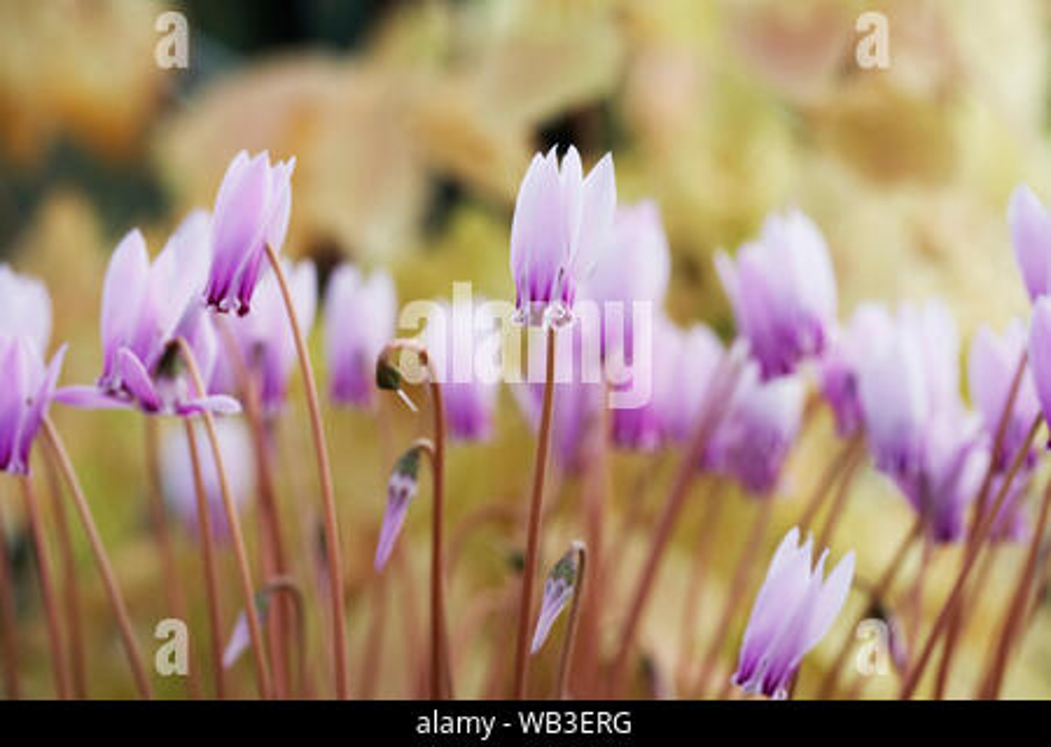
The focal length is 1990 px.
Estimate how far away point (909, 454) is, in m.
0.314
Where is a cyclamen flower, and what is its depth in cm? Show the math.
Pixel: (155, 327)
Opposite edges: (141, 409), (192, 213)
Span in pixels = √((192 - 141)² + (409 - 213)²) = 203 px
Actual span ≈ 2.9 cm
Depth = focal length · actual span / span in pixels = 1990 · 2.9 / 203 = 28.4 cm
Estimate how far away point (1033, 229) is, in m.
0.282
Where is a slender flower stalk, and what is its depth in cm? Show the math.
Pixel: (321, 477)
Opposite edges: (274, 248), (349, 692)
Span in pixels = √((349 - 274)² + (692 - 248)²) = 450 px
Actual span ≈ 6.4 cm
Depth = focal length · actual span / span in pixels = 1990 · 6.4 / 450 = 28.3 cm
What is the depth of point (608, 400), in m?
0.352
